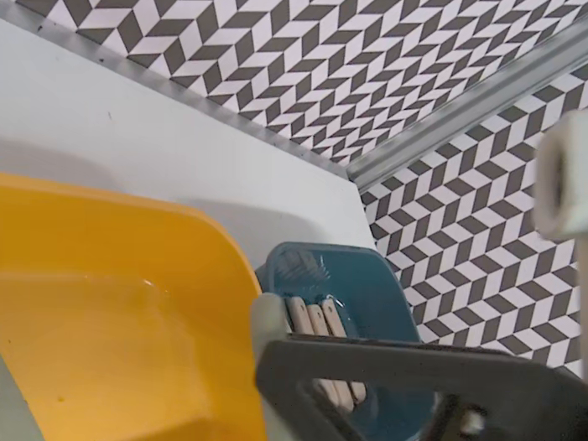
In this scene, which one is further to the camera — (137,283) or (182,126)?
(182,126)

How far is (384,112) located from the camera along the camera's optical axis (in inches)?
29.50

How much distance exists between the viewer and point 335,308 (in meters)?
0.58

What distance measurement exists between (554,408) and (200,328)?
268 mm

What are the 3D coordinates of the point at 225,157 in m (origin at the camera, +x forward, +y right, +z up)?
(0.541, -0.067, 0.051)

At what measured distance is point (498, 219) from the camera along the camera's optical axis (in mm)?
776

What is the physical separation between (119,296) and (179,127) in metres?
0.19

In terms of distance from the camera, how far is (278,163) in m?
0.63

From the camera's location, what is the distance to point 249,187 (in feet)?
1.82

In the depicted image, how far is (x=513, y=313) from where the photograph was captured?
75.5 cm

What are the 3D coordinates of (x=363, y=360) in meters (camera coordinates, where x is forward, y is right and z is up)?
(0.170, 0.020, -0.040)

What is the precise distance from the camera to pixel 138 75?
521 mm

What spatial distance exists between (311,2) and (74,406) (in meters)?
0.39

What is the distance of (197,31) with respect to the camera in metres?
0.51

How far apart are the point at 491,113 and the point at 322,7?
0.33 meters

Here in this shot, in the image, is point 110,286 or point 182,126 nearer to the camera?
point 110,286

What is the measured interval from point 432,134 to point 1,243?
634 millimetres

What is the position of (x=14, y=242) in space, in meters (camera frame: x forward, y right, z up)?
(0.274, -0.144, -0.011)

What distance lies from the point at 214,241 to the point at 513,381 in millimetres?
235

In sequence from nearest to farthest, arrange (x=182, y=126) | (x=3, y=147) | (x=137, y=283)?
1. (x=3, y=147)
2. (x=137, y=283)
3. (x=182, y=126)

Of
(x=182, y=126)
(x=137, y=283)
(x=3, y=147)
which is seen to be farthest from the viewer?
(x=182, y=126)

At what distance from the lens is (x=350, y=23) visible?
0.58m

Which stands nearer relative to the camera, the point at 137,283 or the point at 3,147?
the point at 3,147
